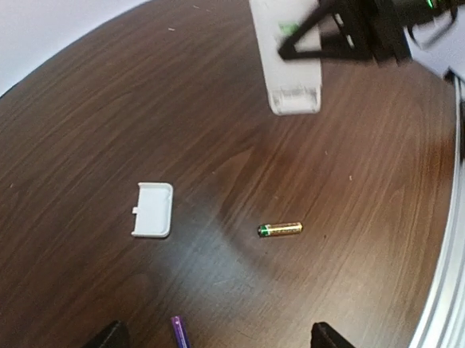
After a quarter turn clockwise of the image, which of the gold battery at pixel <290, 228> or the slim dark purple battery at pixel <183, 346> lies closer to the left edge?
the slim dark purple battery
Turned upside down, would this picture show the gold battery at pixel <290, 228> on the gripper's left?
yes
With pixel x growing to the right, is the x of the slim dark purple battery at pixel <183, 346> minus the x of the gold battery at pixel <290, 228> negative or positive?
negative
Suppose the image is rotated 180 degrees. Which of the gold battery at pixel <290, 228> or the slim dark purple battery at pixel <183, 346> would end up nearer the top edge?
the slim dark purple battery
